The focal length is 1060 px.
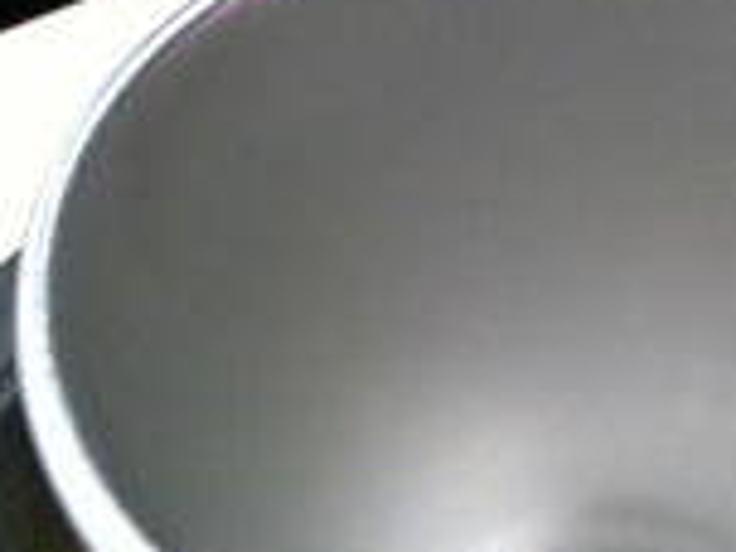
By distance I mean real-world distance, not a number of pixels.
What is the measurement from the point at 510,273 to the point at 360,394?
22mm

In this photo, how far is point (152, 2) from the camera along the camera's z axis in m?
0.479

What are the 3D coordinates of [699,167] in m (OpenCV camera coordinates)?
(0.036, -0.012, 0.110)

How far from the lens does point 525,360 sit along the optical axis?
0.416ft

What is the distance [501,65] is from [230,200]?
3.1 centimetres

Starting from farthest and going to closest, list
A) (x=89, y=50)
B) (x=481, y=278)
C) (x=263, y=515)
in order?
(x=89, y=50)
(x=481, y=278)
(x=263, y=515)

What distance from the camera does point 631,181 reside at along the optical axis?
114 millimetres

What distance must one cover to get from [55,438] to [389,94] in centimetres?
4.9

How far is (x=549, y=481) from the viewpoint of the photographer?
13.6cm

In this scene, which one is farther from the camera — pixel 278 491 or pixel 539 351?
pixel 539 351

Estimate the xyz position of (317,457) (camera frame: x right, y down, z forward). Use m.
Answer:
(-0.004, 0.017, 0.105)

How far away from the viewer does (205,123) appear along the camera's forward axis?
0.297 ft

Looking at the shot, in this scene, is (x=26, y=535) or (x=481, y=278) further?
(x=481, y=278)

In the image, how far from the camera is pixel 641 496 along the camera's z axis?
5.36 inches

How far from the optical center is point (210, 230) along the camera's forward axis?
9.3 centimetres

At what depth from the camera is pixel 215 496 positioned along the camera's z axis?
0.092 meters

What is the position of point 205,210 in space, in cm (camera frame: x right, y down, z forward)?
(-1.3, -0.6, 9.2)

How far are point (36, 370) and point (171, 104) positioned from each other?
0.028 metres

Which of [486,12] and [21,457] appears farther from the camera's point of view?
[486,12]

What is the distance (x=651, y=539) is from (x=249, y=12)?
0.088 metres

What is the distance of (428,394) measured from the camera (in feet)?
0.398

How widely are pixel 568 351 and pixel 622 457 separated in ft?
0.058

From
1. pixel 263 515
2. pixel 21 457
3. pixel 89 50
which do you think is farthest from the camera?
pixel 89 50
